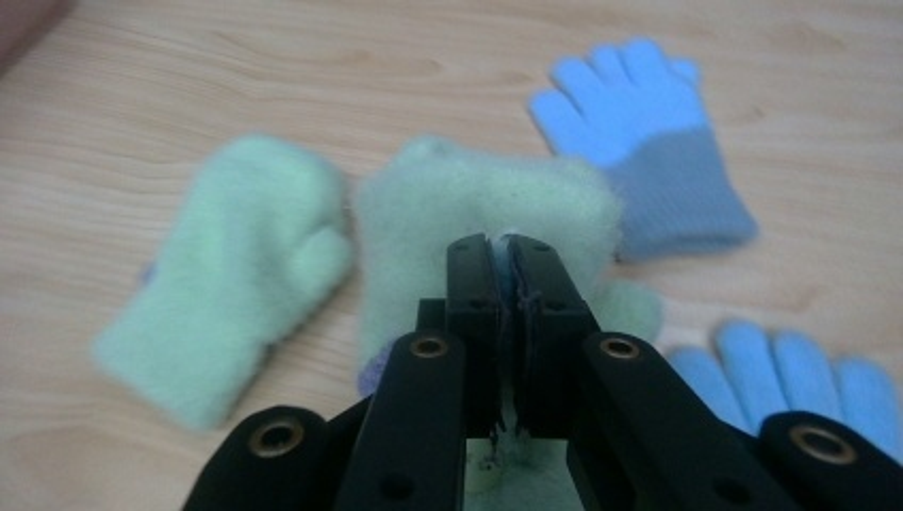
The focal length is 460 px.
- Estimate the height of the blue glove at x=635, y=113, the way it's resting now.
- 1.9 centimeters.
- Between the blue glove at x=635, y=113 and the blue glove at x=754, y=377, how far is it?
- 12.5 centimeters.
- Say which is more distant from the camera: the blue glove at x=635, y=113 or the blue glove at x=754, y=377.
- The blue glove at x=635, y=113.
